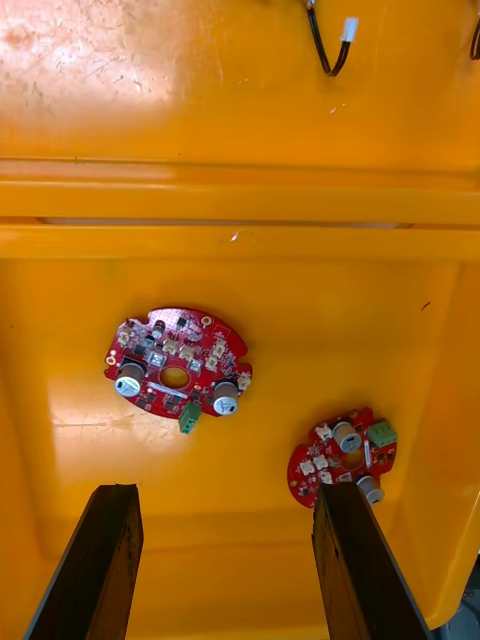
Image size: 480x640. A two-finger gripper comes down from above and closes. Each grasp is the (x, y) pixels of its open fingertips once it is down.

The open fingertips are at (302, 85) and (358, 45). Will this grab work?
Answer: Yes

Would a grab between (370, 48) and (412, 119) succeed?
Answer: No

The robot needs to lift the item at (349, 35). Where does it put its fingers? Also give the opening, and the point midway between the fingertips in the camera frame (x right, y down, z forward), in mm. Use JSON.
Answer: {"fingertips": [[300, 60], [356, 58]], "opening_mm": 28, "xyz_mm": [48, -123, 190]}

